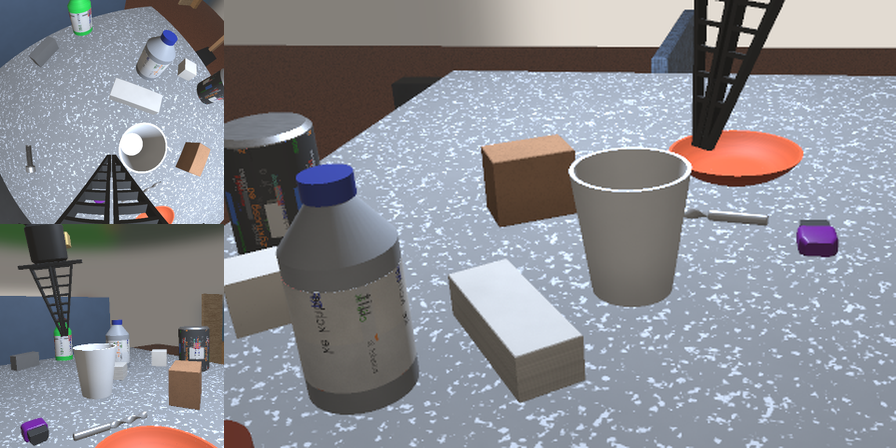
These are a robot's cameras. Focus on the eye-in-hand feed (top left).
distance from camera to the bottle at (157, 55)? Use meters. 0.207
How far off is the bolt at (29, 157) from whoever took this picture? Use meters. 0.230
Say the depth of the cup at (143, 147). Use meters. 0.263
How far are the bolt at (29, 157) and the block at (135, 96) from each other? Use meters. 0.281
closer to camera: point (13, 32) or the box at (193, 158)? box at (193, 158)
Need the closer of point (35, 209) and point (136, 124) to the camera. point (136, 124)
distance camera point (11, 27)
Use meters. 0.304
